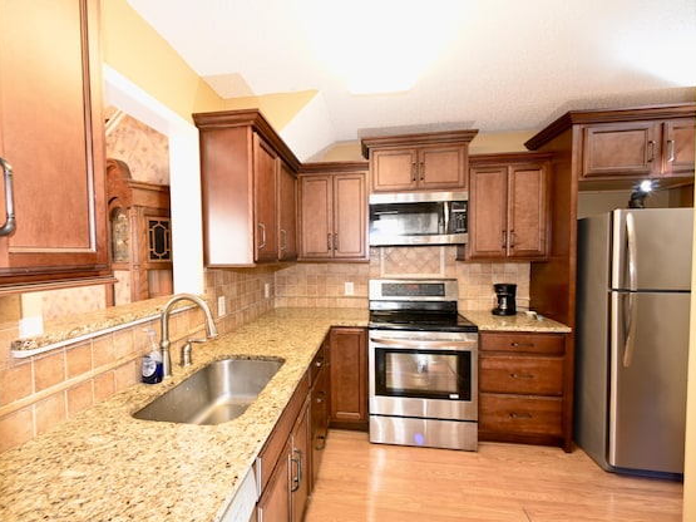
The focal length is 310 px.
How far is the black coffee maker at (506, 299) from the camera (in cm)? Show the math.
Edge pixels: (504, 283), (504, 316)
Real size ≈ 28.6 cm
Apparent size = 316 - 283 = 33 px
Depth = focal length · real size / apparent size = 310 · 28.6 / 33 = 268.7 cm
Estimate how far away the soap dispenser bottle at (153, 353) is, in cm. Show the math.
Edge pixels: (152, 329), (152, 384)
Real size ≈ 24.1 cm
Apparent size = 384 - 329 = 55 px
Depth = focal length · real size / apparent size = 310 · 24.1 / 55 = 135.8 cm
